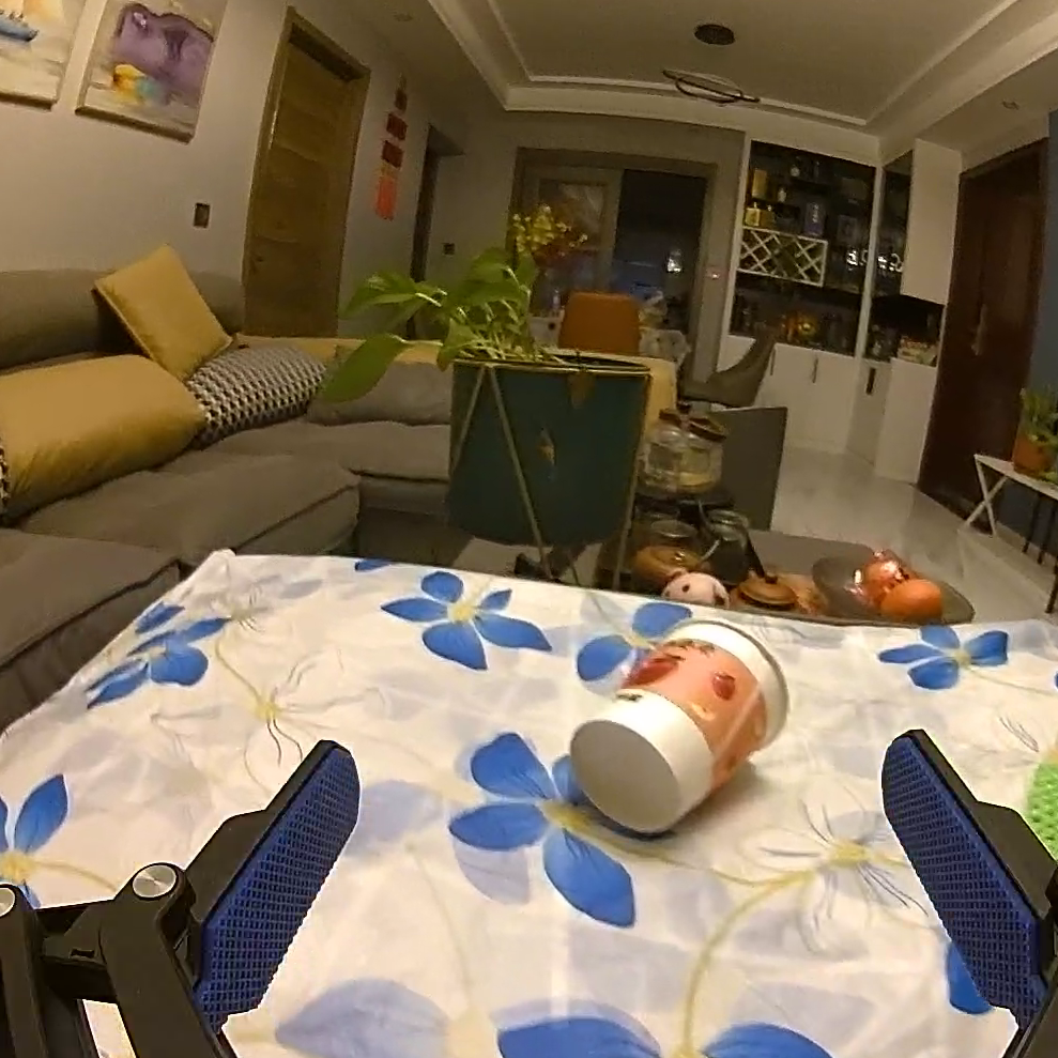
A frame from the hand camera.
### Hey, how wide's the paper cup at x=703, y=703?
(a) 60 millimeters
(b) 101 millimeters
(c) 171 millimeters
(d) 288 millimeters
(a) 60 millimeters

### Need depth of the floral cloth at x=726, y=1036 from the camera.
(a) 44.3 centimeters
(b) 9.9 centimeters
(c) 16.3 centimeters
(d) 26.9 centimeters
(c) 16.3 centimeters

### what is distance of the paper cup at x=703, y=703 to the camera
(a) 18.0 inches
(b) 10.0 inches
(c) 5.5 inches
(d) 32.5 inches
(b) 10.0 inches

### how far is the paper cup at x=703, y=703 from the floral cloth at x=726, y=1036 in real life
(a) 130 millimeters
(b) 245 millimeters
(a) 130 millimeters

